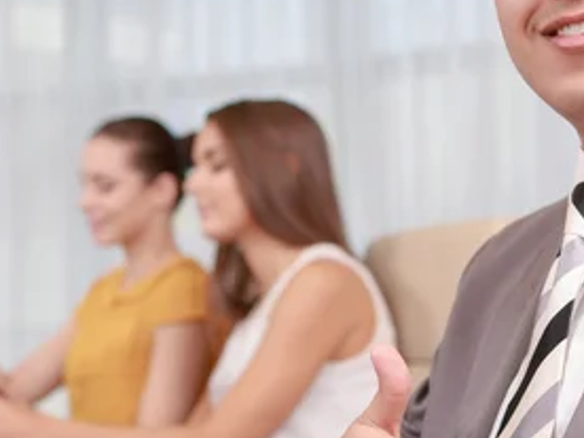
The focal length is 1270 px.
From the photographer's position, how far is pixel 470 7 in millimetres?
4533

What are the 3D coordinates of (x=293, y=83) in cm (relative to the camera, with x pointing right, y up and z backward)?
(0, 52, -491)

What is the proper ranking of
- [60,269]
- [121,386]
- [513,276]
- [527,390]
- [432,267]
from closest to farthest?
[527,390]
[513,276]
[432,267]
[121,386]
[60,269]

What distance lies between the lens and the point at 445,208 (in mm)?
4565

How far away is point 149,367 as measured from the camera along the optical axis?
9.29 ft

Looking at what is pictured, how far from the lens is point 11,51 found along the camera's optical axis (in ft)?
17.5

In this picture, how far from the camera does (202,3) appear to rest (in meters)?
5.07

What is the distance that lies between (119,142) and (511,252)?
1.89m

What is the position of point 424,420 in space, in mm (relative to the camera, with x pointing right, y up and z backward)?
(135, -205, -1304)

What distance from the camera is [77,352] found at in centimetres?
299

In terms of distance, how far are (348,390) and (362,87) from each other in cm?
250

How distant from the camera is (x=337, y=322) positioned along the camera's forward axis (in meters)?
2.35

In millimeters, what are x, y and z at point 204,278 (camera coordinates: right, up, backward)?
(-203, -137, -2943)

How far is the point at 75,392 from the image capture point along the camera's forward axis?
298cm

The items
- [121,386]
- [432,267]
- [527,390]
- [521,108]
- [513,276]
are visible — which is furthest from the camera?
[521,108]

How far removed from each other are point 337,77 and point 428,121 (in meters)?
0.42

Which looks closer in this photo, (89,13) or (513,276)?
(513,276)

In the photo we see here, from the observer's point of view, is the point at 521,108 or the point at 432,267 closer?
the point at 432,267

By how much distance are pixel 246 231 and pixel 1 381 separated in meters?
0.73

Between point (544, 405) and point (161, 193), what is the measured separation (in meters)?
2.11

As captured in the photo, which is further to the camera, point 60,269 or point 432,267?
point 60,269

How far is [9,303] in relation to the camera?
17.3ft

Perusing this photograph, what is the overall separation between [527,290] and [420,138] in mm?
3414
